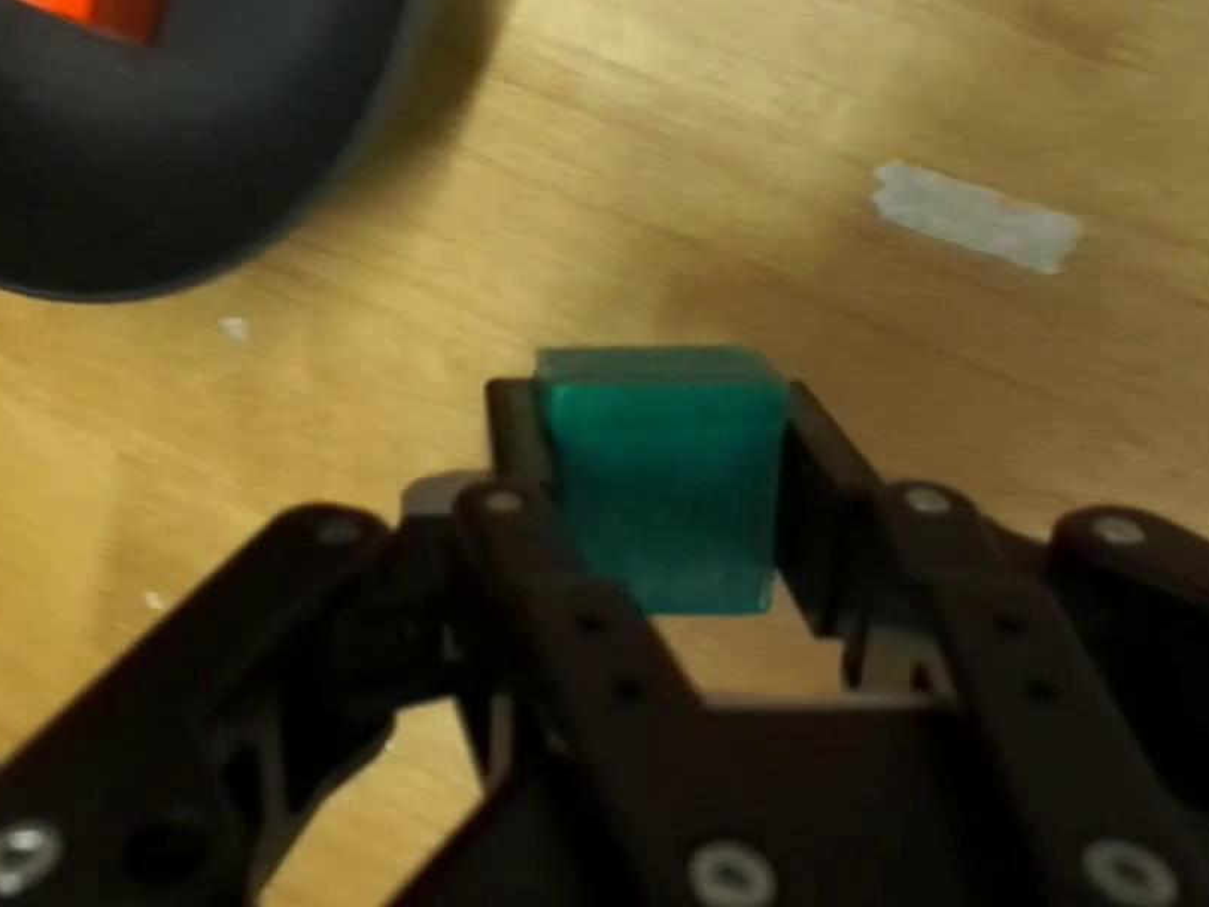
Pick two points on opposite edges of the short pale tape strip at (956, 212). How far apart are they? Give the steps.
Actual size ≈ 4.1 cm
Edge pixels: (875, 186), (1074, 250)
Size in the image = √((1074 - 875)² + (250 - 186)²) = 209 px
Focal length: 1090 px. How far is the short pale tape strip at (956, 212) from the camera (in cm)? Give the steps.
Distance from the camera = focal length · actual size / size in the image = 1090 · 4.1 / 209 = 21.4 cm
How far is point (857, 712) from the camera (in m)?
0.095
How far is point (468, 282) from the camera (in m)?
0.270
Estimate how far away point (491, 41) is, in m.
0.251
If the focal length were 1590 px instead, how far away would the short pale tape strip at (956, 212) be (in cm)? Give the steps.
Distance from the camera = focal length · actual size / size in the image = 1590 · 4.1 / 209 = 31.2 cm
